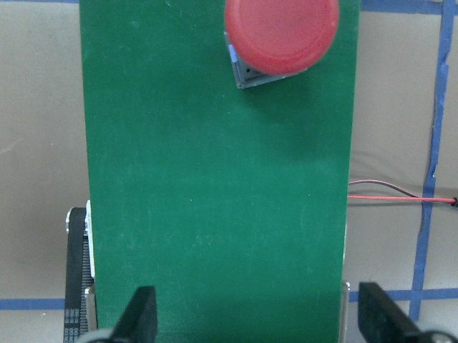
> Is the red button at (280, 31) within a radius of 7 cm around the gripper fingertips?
no
